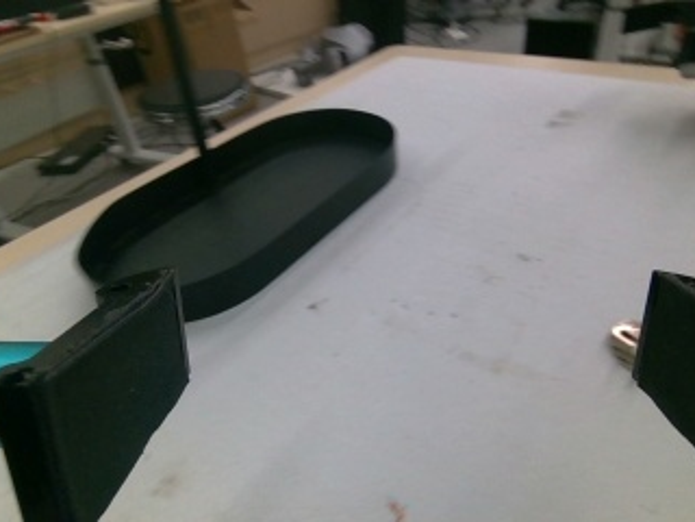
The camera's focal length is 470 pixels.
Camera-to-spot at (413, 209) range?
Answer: 0.379 m.
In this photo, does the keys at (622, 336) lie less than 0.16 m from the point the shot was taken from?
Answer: No.
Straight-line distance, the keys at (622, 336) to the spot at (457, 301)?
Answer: 0.093 m.
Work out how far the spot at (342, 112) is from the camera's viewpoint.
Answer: 0.485 m.
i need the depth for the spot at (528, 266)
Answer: 0.311 m.
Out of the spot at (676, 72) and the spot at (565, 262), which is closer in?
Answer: The spot at (565, 262).
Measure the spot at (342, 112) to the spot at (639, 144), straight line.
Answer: 0.285 m.
